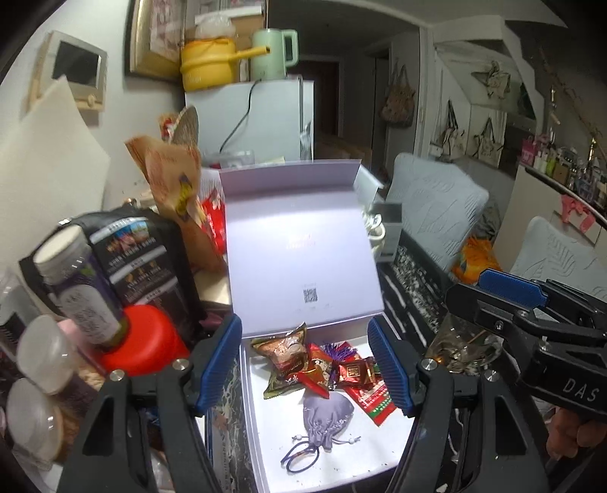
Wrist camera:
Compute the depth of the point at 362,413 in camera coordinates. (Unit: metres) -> 0.258 m.
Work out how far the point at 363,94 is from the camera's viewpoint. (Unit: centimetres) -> 257.5 cm.
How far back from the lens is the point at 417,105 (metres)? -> 1.471 m.
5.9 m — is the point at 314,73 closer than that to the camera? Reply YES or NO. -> YES.
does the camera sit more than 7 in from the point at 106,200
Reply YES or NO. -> YES.
